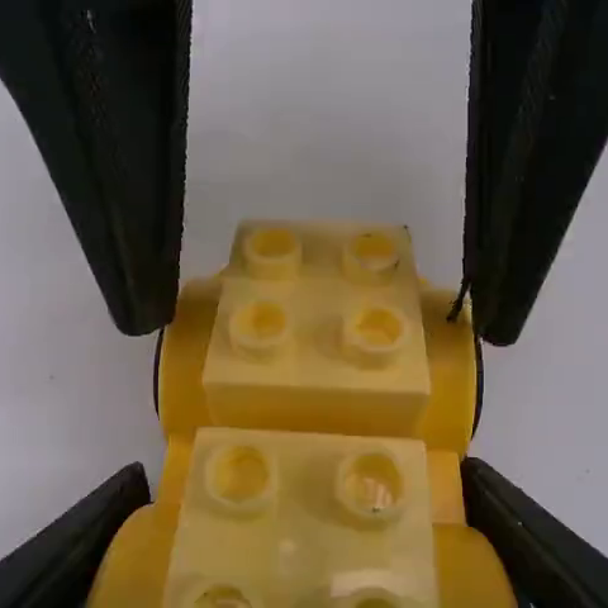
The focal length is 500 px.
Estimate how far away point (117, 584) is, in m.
0.064
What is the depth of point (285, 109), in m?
0.183
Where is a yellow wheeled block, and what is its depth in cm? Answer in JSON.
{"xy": [310, 519], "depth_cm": 6.2}
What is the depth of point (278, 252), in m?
0.085
